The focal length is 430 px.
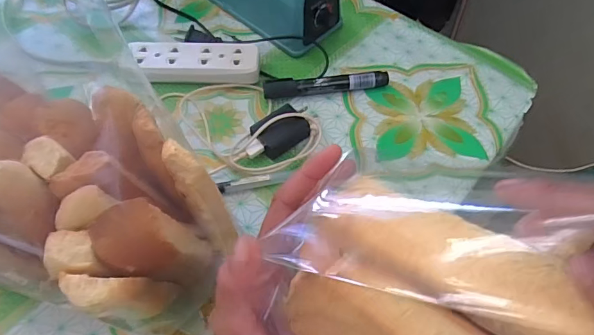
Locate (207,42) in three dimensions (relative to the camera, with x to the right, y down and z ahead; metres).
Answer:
(-0.098, -0.136, 0.464)

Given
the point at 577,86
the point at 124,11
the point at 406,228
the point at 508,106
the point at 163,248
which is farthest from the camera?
the point at 577,86

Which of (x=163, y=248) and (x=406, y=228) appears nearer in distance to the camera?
(x=406, y=228)

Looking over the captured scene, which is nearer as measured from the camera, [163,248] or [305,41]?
[163,248]

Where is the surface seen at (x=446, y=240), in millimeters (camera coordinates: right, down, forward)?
(72, 35, 207)

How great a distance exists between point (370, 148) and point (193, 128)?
0.571 ft

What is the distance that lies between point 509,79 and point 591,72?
559 mm

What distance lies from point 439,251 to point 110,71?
407 millimetres

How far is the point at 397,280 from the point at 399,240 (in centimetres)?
2.4

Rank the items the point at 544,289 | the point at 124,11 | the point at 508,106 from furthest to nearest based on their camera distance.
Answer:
the point at 124,11
the point at 508,106
the point at 544,289

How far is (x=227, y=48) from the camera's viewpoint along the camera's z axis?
1.476ft

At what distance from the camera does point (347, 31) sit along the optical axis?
505 mm

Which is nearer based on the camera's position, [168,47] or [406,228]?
[406,228]

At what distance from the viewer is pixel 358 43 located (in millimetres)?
495

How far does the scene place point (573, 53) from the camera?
87.5cm

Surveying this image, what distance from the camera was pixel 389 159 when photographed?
1.332 ft

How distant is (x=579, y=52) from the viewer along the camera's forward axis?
0.866m

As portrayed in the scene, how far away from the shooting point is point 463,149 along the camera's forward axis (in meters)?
0.414

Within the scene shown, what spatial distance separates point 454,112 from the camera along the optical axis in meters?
0.440

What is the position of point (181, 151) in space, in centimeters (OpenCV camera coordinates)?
(-6.4, -0.9, 23.4)

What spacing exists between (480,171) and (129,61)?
0.366 metres

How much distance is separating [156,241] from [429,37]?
1.317 ft

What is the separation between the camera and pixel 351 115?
1.438ft
